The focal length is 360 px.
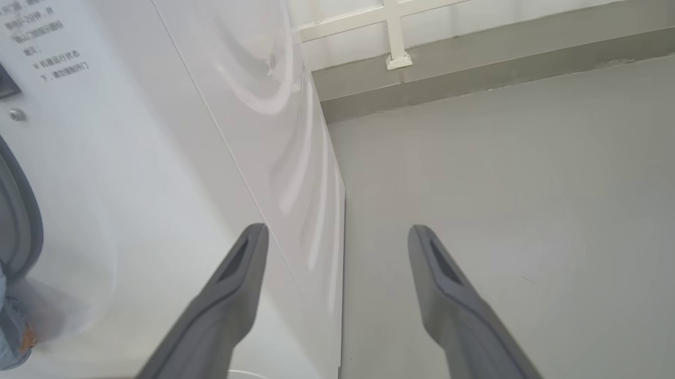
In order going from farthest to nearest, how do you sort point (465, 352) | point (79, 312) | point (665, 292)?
point (665, 292) → point (79, 312) → point (465, 352)

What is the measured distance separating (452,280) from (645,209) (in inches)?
27.02

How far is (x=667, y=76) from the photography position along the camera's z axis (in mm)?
841

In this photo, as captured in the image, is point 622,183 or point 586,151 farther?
point 586,151

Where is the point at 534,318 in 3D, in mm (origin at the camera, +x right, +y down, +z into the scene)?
(273, 180, 485)

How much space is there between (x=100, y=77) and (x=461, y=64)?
3.259 feet

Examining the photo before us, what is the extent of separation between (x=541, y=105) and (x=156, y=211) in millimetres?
927

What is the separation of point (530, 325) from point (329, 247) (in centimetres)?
30.1

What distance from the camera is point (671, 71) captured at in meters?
0.85

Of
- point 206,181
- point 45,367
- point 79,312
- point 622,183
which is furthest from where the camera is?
point 622,183

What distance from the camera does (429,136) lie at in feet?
2.96

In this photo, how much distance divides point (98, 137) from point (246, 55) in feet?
0.57

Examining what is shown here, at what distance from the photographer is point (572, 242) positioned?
566mm

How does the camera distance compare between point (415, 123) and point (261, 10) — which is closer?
point (261, 10)

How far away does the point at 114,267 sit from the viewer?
27.7 centimetres

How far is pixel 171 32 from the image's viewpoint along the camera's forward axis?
0.22 m

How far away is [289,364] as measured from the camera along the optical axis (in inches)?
14.69

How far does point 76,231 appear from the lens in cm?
27.9

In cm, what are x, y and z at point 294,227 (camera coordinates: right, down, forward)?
(-4.8, 4.3, 38.8)

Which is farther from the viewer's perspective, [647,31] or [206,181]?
[647,31]

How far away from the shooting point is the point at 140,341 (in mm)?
351

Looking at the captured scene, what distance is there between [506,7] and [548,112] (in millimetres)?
463

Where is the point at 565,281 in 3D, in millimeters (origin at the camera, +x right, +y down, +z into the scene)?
(335, 135, 516)
